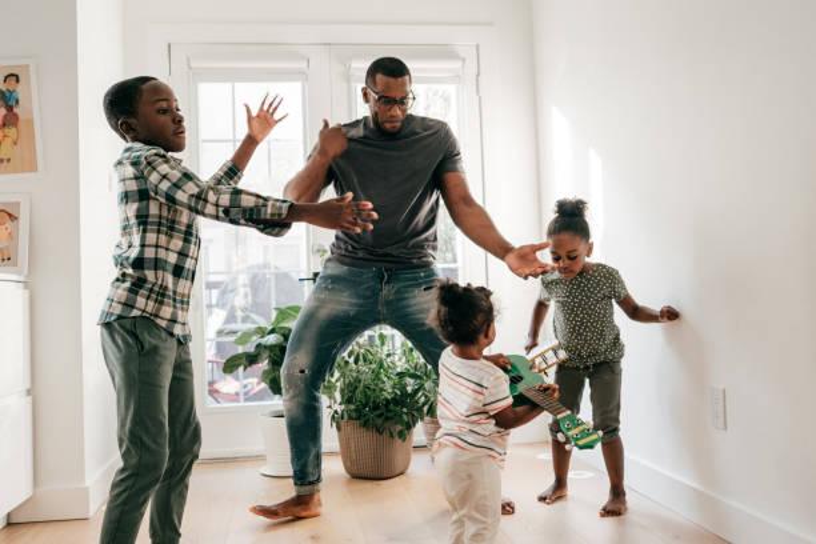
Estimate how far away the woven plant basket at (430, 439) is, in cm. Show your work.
Edges: (432, 417), (432, 458)
True size ≈ 18.1 cm
Size in the image = 458 - 417 = 41 px
Focal length ≈ 780 px
Depth = focal length * true size / size in the image = 780 * 18.1 / 41 = 344.3 cm
